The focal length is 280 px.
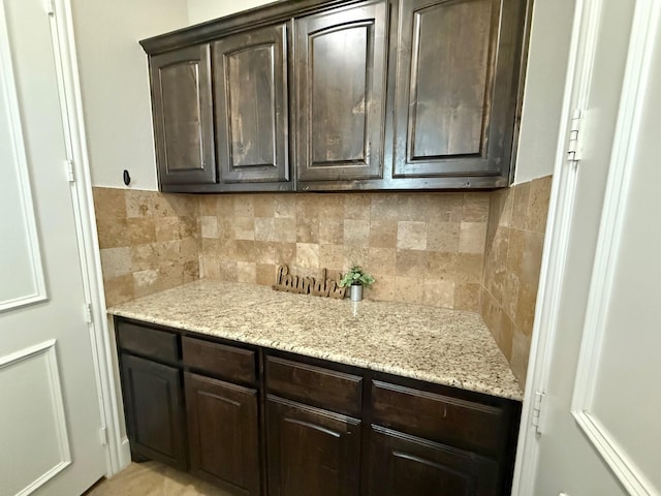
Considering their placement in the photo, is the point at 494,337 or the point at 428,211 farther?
the point at 428,211

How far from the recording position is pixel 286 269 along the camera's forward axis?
5.92 feet

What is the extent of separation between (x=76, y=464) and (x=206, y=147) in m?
1.73

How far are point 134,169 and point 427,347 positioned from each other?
173 centimetres

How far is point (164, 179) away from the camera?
1.64 metres

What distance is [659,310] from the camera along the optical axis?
441 mm

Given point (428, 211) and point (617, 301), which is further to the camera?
point (428, 211)

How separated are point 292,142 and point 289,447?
134cm

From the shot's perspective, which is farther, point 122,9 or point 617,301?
point 122,9

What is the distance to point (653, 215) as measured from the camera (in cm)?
46

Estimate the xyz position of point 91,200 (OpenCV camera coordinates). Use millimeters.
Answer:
(-1149, -226, 1347)

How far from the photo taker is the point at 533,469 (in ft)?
2.68

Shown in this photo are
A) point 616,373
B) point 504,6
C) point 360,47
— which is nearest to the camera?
point 616,373

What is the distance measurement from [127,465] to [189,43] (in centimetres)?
233

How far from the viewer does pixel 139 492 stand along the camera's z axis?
1.46 m

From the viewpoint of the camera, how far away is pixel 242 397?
48.2 inches

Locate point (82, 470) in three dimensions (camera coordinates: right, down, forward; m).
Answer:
(-1.26, 1.12, 1.42)

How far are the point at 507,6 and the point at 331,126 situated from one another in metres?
0.73

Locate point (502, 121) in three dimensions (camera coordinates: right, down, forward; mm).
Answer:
(622, -458, 1014)

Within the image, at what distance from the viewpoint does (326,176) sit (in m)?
1.29

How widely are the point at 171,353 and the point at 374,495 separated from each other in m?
1.06

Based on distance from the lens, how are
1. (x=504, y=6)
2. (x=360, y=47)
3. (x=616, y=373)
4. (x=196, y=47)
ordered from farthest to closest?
(x=196, y=47) → (x=360, y=47) → (x=504, y=6) → (x=616, y=373)

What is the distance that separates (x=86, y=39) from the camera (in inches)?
51.5
